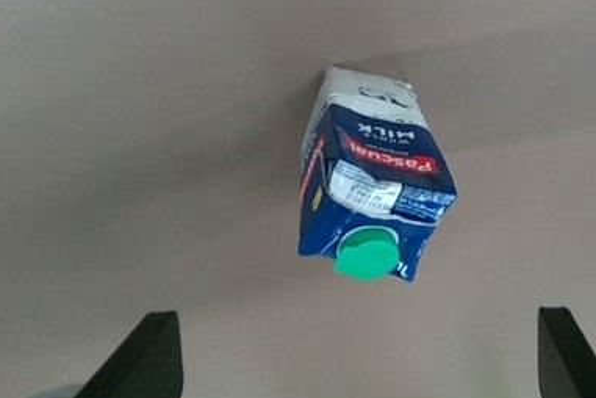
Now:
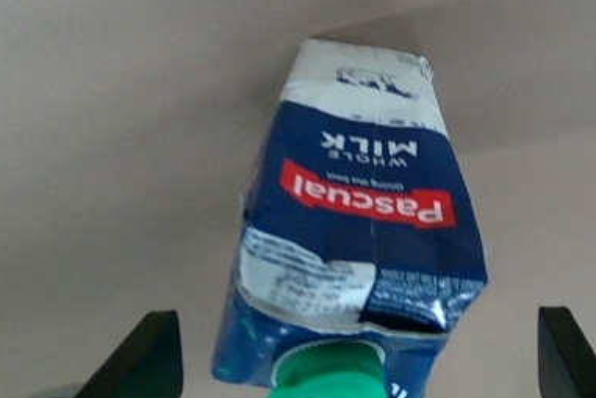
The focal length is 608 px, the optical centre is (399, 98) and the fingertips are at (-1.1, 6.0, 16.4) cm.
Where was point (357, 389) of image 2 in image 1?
[385, 253]
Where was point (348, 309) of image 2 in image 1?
[384, 206]
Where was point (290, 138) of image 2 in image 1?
[341, 123]
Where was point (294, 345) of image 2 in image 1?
[353, 228]
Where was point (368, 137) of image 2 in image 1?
[384, 127]
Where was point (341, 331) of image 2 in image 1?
[381, 217]
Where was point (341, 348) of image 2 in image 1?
[378, 230]
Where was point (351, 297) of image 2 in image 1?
[387, 200]
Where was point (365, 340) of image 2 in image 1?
[390, 228]
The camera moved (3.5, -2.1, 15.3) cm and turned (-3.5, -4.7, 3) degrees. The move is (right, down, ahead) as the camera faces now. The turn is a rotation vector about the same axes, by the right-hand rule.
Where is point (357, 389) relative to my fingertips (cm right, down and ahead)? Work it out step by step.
In image 1: (385, 253)
Lens distortion: small
Corrected for the turn = (385, 253) rotated by (3.5, 4.7, -3) degrees = (442, 213)
Parallax in y = 213 - 389 = -176 px
Pixels from centre = 213 - 98 = 115 px
Depth = (focal length * move down - pixels from centre * move ahead) / parallax = (608 * (-2.1) - 115 * 15.3) / (-176) = (-1276.8 - 1759.5) / (-176) = -3036.3 / (-176) = 17.3 cm
Right of the camera = (x - centre x) * depth / focal length = (357 - 399) * 17.3 / 608 = -1.2 cm
Down from the camera = (y - centre y) * depth / focal length = (389 - 98) * 17.3 / 608 = 8.3 cm
Offset = (right, down, depth) - fingertips = (-1.2, 8.3, 17.3) - (-1.1, 6.0, 16.4) = (-0.1, 2.3, 0.9) cm
Would closing now pinch that exact spot? no
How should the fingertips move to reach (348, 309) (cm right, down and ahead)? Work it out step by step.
In image 1: (384, 206)
Lens distortion: small
Corrected for the turn = (384, 206) rotated by (3.5, 4.7, -3) degrees = (438, 168)
Parallax in y = 168 - 309 = -141 px
Pixels from centre = 168 - 98 = 70 px
Depth = (focal length * move down - pixels from centre * move ahead) / parallax = (608 * (-2.1) - 70 * 15.3) / (-141) = (-1276.8 - 1071) / (-141) = -2347.8 / (-141) = 16.7 cm
Right of the camera = (x - centre x) * depth / focal length = (348 - 399) * 16.7 / 608 = -1.4 cm
Down from the camera = (y - centre y) * depth / focal length = (309 - 98) * 16.7 / 608 = 5.8 cm
Offset = (right, down, depth) - fingertips = (-1.4, 5.8, 16.7) - (-1.1, 6.0, 16.4) = (-0.3, -0.2, 0.3) cm
Would closing now pinch that exact spot? yes
